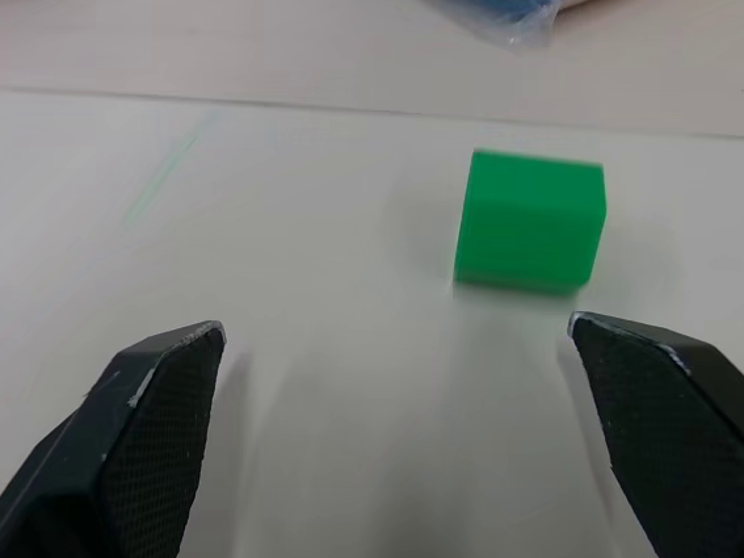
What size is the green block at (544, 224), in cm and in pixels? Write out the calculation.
Actual size ~ 3.0 cm
Endpoints: (462, 215), (602, 232)
Size in the image = sqrt((602 - 462)**2 + (232 - 215)**2) = 141 px
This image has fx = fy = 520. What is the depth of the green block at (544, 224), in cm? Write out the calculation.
Depth = focal length * actual size / size in the image = 520 * 3.0 / 141 = 11.1 cm
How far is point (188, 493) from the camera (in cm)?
8.3
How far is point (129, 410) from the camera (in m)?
0.06
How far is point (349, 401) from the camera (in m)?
0.11
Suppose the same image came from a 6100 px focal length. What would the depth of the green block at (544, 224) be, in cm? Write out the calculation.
Depth = focal length * actual size / size in the image = 6100 * 3.0 / 141 = 129.8 cm
